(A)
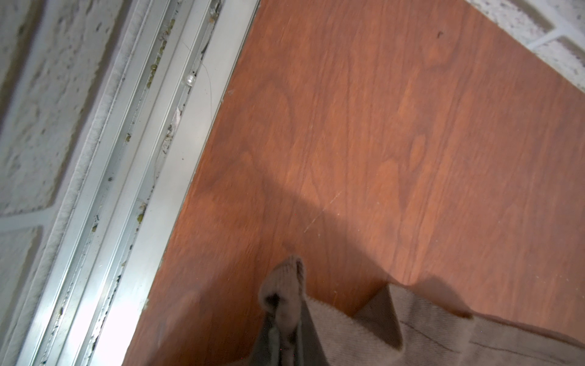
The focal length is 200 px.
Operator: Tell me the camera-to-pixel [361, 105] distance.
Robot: 15.4 cm.
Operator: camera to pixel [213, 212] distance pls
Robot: 13.7 cm.
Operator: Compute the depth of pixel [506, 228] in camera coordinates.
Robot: 18.5 cm.
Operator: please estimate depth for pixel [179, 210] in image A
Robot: 14.2 cm.
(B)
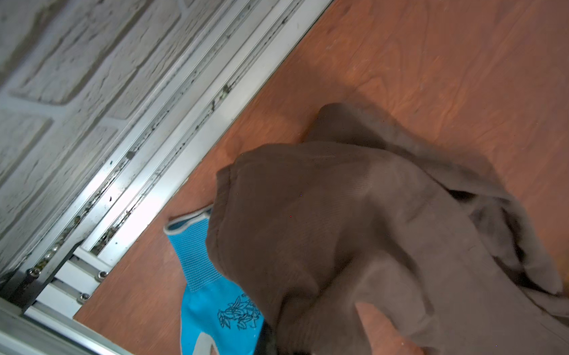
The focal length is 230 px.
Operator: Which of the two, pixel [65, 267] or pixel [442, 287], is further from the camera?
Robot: Pixel [442, 287].
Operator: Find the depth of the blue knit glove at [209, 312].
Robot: 22.9 cm.
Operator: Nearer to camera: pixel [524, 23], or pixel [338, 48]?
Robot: Pixel [338, 48].
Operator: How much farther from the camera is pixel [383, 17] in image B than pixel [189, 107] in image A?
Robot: 10.1 cm.
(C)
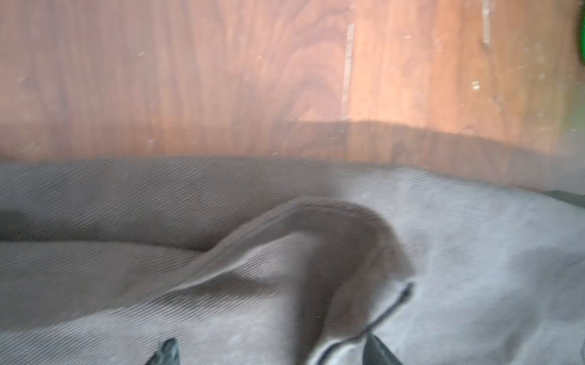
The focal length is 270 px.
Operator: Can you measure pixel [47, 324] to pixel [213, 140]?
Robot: 9.6 cm.
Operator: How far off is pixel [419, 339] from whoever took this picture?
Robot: 19.3 cm.
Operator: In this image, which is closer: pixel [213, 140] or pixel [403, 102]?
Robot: Pixel [213, 140].
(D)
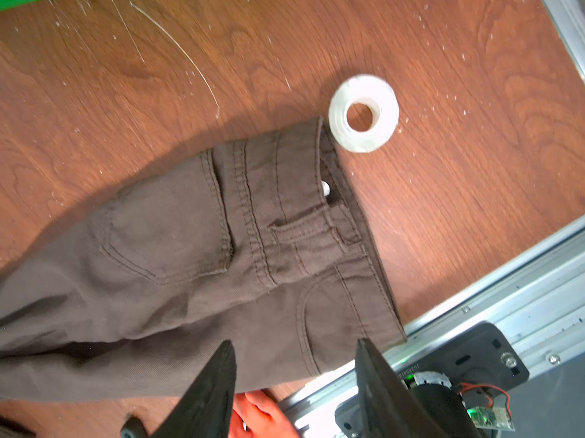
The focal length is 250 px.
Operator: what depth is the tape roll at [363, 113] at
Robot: 21.2 cm.
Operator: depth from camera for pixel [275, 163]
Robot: 19.7 cm.
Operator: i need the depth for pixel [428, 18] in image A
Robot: 16.2 cm.
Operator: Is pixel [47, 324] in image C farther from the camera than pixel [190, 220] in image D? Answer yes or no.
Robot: No.
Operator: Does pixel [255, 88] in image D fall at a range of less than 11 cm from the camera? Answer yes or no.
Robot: No.
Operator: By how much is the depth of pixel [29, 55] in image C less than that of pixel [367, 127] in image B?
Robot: 15.8 cm.
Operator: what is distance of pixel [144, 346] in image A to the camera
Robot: 13.1 cm.
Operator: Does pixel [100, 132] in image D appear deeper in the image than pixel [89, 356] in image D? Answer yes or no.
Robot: No.
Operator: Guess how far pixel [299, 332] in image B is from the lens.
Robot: 7.4 cm.
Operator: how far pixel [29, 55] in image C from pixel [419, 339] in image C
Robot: 26.1 cm.
